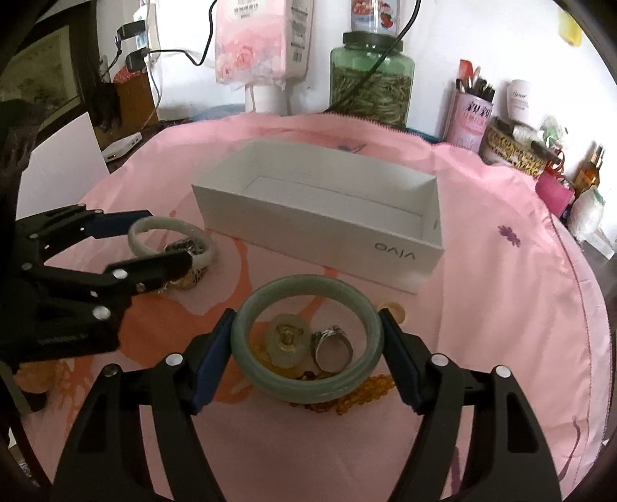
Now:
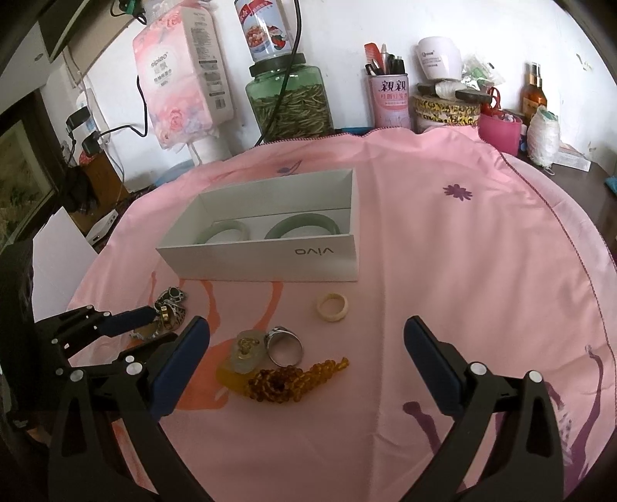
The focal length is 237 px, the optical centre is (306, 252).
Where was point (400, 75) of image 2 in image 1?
[487, 102]
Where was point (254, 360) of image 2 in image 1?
[296, 355]
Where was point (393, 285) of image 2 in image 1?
[449, 310]
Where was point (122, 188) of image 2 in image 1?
[153, 114]
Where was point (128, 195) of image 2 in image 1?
[158, 123]
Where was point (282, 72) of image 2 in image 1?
[379, 51]
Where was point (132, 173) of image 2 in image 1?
[169, 101]
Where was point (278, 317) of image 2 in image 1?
[327, 310]
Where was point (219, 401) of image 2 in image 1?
[238, 394]
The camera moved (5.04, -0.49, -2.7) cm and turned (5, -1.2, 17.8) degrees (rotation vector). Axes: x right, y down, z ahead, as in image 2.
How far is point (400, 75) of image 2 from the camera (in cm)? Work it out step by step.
Match in image 1: (487, 102)
Lens distortion: too large to triangulate
Depth ~ 24.6 cm
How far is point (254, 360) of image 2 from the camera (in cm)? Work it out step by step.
Match in image 1: (296, 355)
Lens distortion: too large to triangulate
Depth ~ 13.9 cm
